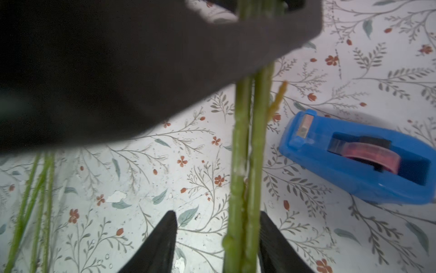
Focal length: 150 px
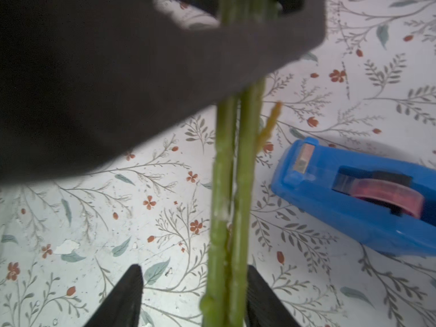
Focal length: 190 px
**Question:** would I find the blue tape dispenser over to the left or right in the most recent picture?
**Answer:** right

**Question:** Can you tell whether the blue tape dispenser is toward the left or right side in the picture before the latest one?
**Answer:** right

